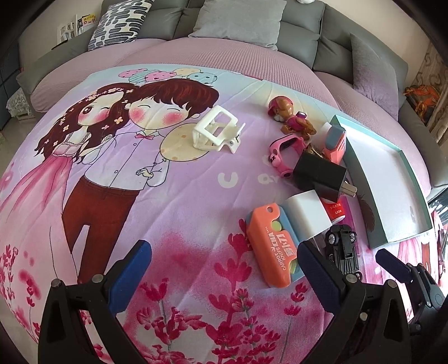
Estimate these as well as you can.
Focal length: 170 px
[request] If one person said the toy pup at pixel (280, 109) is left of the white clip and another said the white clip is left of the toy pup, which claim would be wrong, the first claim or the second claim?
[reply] the first claim
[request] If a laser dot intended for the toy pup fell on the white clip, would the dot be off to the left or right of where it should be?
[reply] left
